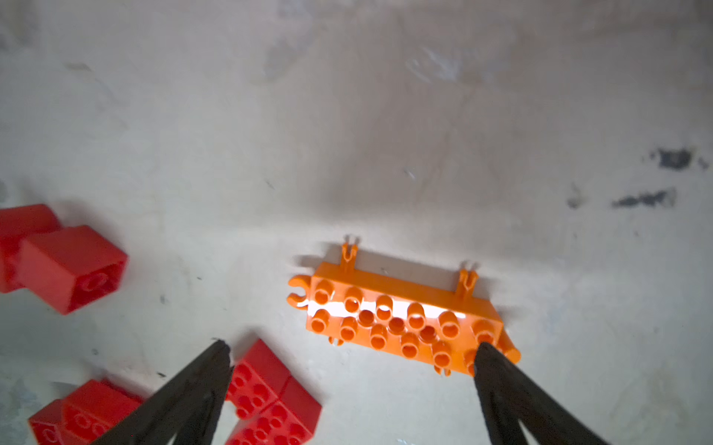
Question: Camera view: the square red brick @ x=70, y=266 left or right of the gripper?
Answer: left

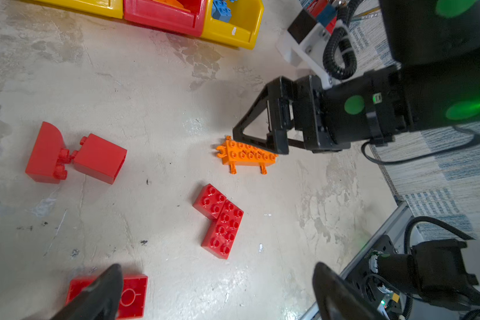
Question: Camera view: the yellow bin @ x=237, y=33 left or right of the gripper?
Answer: right

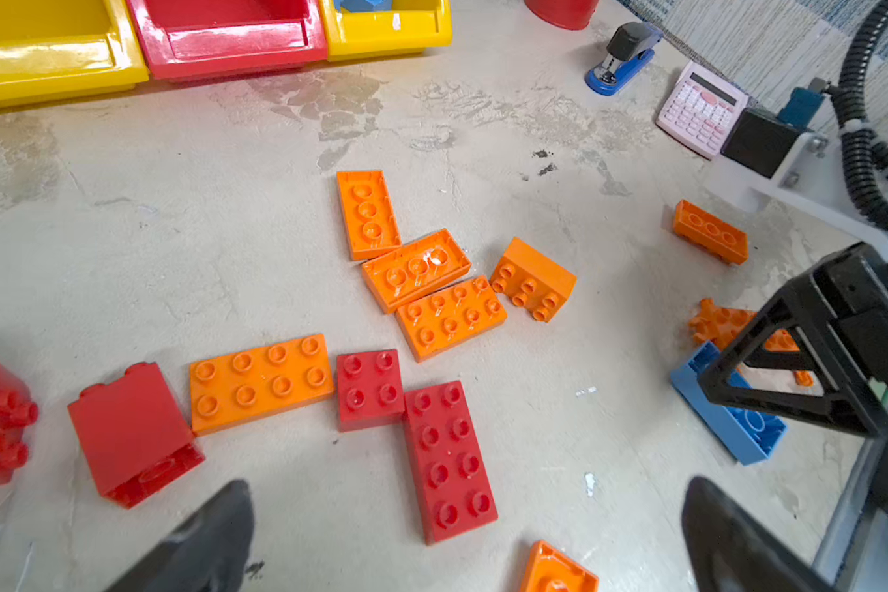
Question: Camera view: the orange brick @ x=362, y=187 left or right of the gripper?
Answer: left

